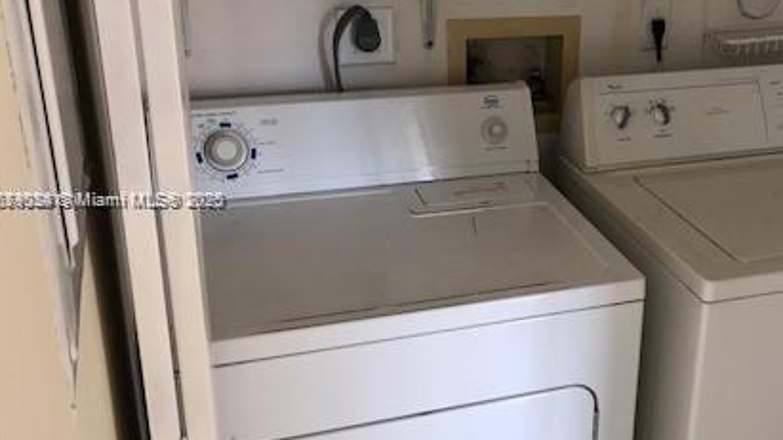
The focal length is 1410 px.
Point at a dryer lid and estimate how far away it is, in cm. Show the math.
Pixel: (393, 254)
Edge pixels: (206, 269), (591, 235)
Span in the image = √((591 - 206)² + (269 - 235)²) = 386 px
True span ≈ 71.6 cm
Depth = focal length · true span / span in the image = 1410 · 71.6 / 386 = 261.5 cm
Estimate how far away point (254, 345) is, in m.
2.316
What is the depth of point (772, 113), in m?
3.176
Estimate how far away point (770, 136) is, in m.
3.170
